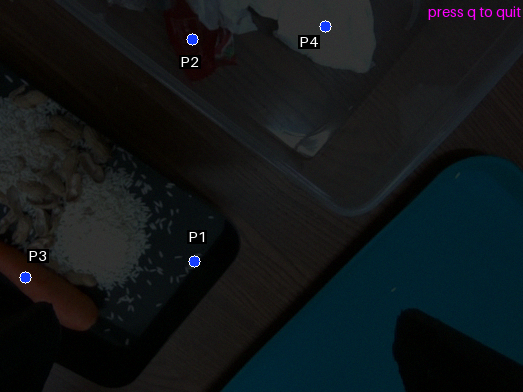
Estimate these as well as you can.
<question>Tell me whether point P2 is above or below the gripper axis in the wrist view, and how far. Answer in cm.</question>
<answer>About 6.3cm up.</answer>
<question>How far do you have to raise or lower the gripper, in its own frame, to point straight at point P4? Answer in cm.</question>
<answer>Shift 7.1cm up to line up.</answer>
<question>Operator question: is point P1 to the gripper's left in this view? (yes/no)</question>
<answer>Yes.</answer>
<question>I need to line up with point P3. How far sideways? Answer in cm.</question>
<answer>Looks like 16.7cm to the left.</answer>
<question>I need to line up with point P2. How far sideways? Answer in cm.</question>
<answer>2.3cm to the left or so.</answer>
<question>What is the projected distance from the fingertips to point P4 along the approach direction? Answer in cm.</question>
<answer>Close to 20.7cm.</answer>
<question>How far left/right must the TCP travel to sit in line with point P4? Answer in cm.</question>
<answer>From here, 6.9cm to the right.</answer>
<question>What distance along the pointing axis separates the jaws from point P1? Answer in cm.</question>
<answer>Looks like 18.5cm.</answer>
